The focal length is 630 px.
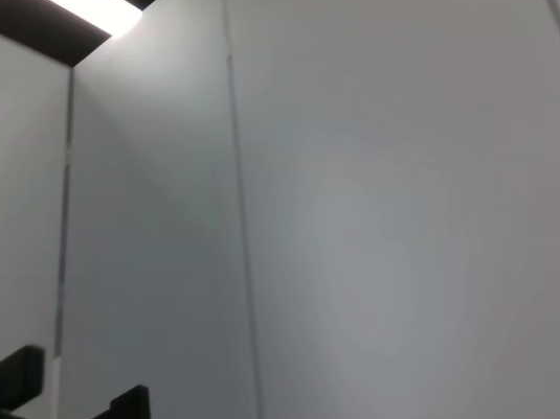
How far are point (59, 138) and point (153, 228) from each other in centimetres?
34.1

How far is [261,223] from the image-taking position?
0.817 m

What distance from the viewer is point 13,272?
3.245ft

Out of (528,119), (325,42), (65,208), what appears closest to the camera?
(528,119)

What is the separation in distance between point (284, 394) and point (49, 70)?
2.653 ft

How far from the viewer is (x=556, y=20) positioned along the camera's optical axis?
61.5 centimetres

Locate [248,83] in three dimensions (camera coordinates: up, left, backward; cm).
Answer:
(17.8, 4.4, -89.7)

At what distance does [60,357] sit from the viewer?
3.285 ft

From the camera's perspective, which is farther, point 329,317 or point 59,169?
point 59,169

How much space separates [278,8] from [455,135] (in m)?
0.358

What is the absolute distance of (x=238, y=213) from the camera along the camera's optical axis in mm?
849

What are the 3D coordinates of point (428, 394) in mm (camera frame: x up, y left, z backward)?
(-180, -144, -615)

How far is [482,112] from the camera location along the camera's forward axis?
64.7cm

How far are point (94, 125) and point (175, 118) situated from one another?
0.220 m

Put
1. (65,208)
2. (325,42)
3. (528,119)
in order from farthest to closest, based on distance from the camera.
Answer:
(65,208) > (325,42) > (528,119)

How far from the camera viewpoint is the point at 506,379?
571 millimetres

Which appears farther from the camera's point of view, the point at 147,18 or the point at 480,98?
the point at 147,18

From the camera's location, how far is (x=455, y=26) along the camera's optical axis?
2.269 ft

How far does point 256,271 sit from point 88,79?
0.607 m

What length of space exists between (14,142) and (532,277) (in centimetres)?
86.8

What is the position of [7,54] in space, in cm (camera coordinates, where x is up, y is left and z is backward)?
(27.7, 48.6, -115.3)

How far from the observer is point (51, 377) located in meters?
0.979
